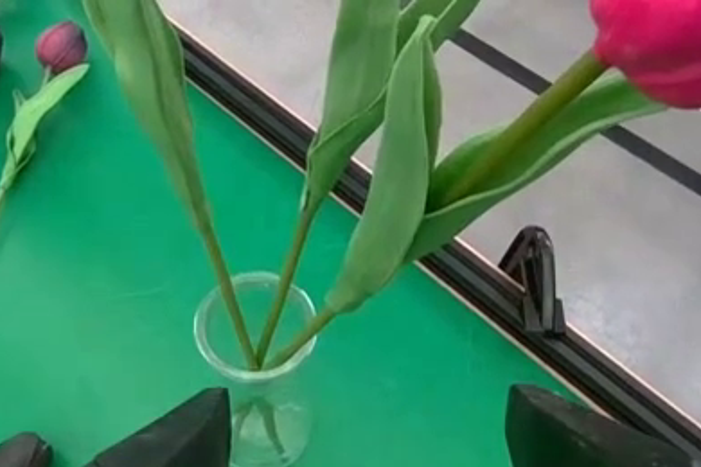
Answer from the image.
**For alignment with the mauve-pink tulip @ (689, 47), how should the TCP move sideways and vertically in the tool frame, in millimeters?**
Right by 46 mm / up by 63 mm.

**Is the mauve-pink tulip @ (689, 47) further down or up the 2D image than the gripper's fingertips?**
Up.

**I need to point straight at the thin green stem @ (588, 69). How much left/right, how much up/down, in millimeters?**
Right by 38 mm / up by 61 mm.

